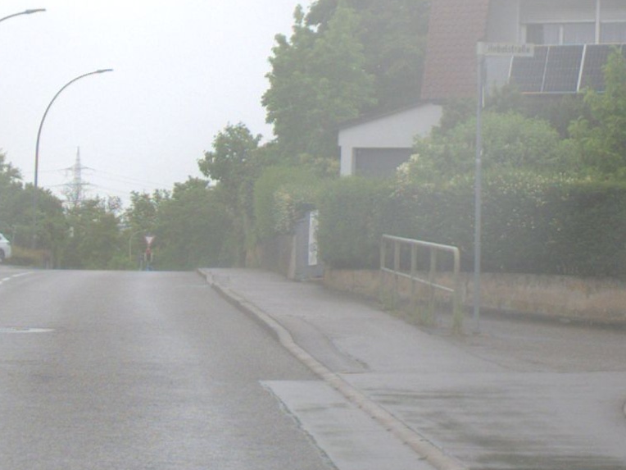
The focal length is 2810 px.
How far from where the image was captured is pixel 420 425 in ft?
59.5

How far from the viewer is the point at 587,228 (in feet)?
130

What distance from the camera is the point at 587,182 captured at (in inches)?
1560

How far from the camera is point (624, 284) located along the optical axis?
3933 cm

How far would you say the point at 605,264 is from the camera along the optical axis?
39630 millimetres

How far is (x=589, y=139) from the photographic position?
49424 mm

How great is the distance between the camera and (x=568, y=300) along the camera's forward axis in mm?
39868

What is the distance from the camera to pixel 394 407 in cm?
1989

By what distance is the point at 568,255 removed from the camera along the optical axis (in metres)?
39.7
